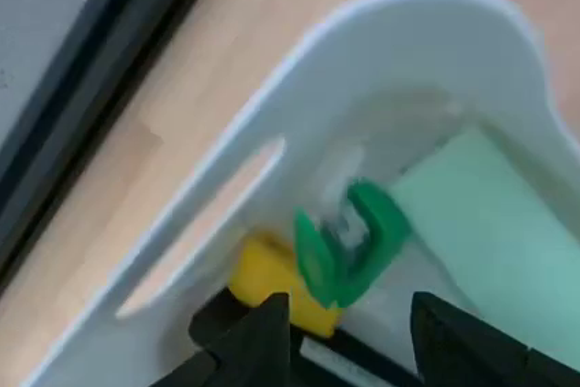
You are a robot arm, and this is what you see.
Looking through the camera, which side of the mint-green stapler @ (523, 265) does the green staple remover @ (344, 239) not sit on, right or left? right
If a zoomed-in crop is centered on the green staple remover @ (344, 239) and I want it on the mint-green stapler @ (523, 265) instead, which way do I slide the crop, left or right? right
